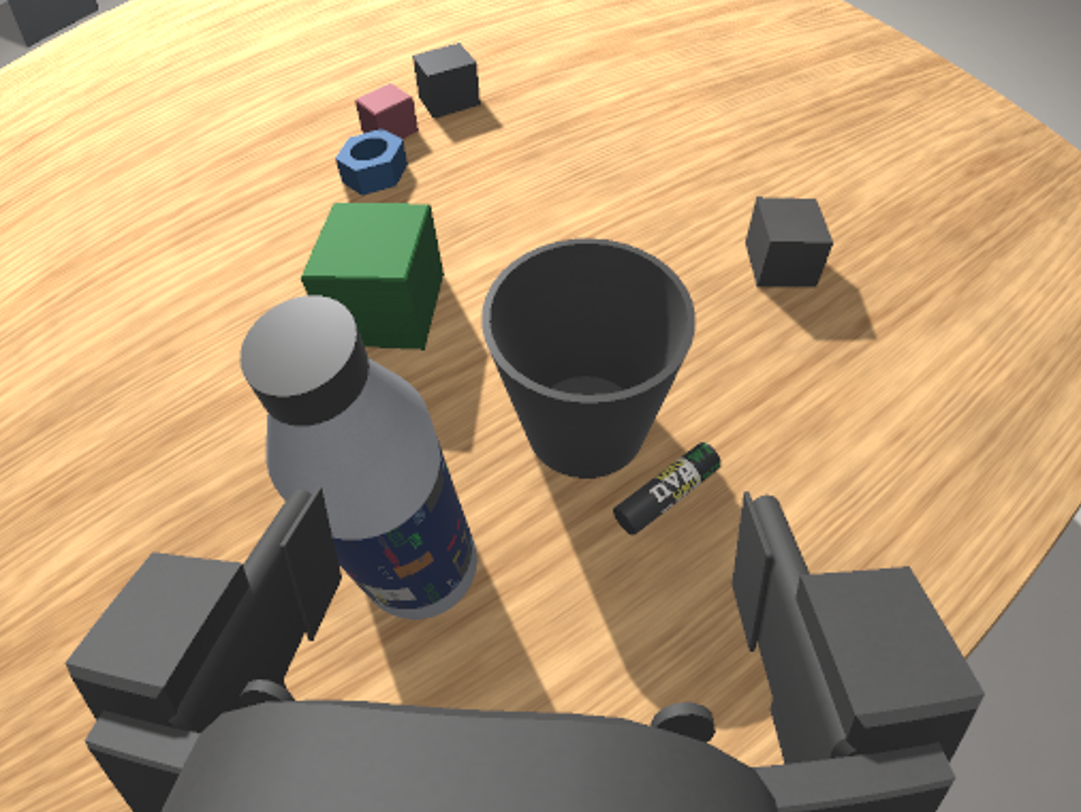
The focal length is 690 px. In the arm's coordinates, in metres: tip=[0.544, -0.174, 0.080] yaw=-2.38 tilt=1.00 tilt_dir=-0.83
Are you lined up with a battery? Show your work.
Battery: pixel (667, 488)
Where the gripper would land if it went straight down: (558, 695)
Error right in the picture ~ 0.044 m
Error up in the picture ~ 0.082 m
Picture right, in the arm's axes = (cos(yaw), sin(yaw)) = (cos(-2.38), sin(-2.38)) = (-0.724, -0.690)
Picture up, in the arm's axes = (-sin(yaw), cos(yaw)) = (0.690, -0.724)
Move = error right * picture right + error up * picture up = 0.044 * (-0.724, -0.690) + 0.082 * (0.690, -0.724) = (0.025, -0.090) m
Target = tip + move = (0.544, -0.174) + (0.025, -0.090) = (0.569, -0.264) m
Length of the move = sqrt(0.025**2 + (-0.090)**2) = 0.093 m
Lined up (within 0.02 m)? 0.093 >= 0.02, so no
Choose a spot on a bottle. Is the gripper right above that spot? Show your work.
Bottle: pixel (359, 456)
Where the gripper would land if it went straight down: (558, 695)
Error right in the picture ~ -0.048 m
Error up in the picture ~ 0.040 m
Picture right, in the arm's axes = (cos(yaw), sin(yaw)) = (cos(-2.38), sin(-2.38)) = (-0.724, -0.690)
Picture up, in the arm's axes = (-sin(yaw), cos(yaw)) = (0.690, -0.724)
Move = error right * picture right + error up * picture up = -0.048 * (-0.724, -0.690) + 0.040 * (0.690, -0.724) = (0.062, 0.004) m
Target = tip + move = (0.544, -0.174) + (0.062, 0.004) = (0.606, -0.170) m
Length of the move = sqrt(0.062**2 + 0.004**2) = 0.062 m
Lined up (within 0.02 m)? 0.062 >= 0.02, so no
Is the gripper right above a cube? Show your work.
Cube: pixel (379, 270)
Where the gripper would land if it went straight down: (558, 695)
Error right in the picture ~ -0.083 m
Error up in the picture ~ 0.168 m
Picture right, in the arm's axes = (cos(yaw), sin(yaw)) = (cos(-2.38), sin(-2.38)) = (-0.724, -0.690)
Picture up, in the arm's axes = (-sin(yaw), cos(yaw)) = (0.690, -0.724)
Move = error right * picture right + error up * picture up = -0.083 * (-0.724, -0.690) + 0.168 * (0.690, -0.724) = (0.176, -0.064) m
Target = tip + move = (0.544, -0.174) + (0.176, -0.064) = (0.720, -0.238) m
Length of the move = sqrt(0.176**2 + (-0.064)**2) = 0.187 m
Lined up (within 0.02 m)? 0.187 >= 0.02, so no
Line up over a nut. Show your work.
Nut: pixel (377, 169)
Where the gripper would land if it went straight down: (558, 695)
Error right in the picture ~ -0.118 m
Error up in the picture ~ 0.288 m
Picture right, in the arm's axes = (cos(yaw), sin(yaw)) = (cos(-2.38), sin(-2.38)) = (-0.724, -0.690)
Picture up, in the arm's axes = (-sin(yaw), cos(yaw)) = (0.690, -0.724)
Move = error right * picture right + error up * picture up = -0.118 * (-0.724, -0.690) + 0.288 * (0.690, -0.724) = (0.284, -0.127) m
Target = tip + move = (0.544, -0.174) + (0.284, -0.127) = (0.828, -0.301) m
Length of the move = sqrt(0.284**2 + (-0.127)**2) = 0.311 m
Lined up before moving (within 0.02 m)? 0.311 >= 0.02, so no
